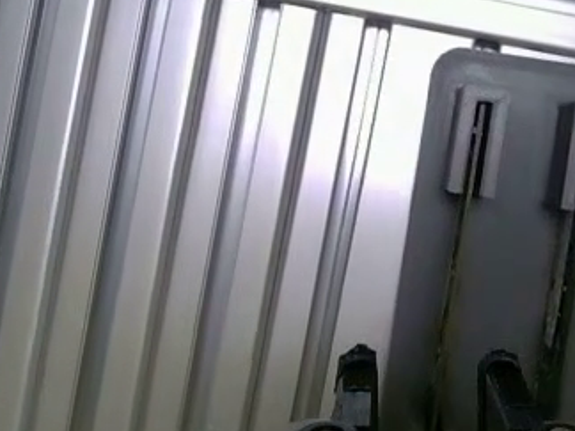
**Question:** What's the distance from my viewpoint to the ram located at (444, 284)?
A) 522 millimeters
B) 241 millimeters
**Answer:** B)

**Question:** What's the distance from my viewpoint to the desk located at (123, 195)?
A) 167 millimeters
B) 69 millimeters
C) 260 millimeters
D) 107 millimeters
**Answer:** C)

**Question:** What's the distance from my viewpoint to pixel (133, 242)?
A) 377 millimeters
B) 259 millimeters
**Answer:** B)

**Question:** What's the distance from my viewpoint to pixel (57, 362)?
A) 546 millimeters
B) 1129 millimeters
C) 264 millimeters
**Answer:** C)

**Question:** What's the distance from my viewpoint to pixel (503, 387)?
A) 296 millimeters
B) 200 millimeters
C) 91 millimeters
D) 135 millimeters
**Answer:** D)

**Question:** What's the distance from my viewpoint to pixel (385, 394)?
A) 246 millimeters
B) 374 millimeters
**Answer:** A)

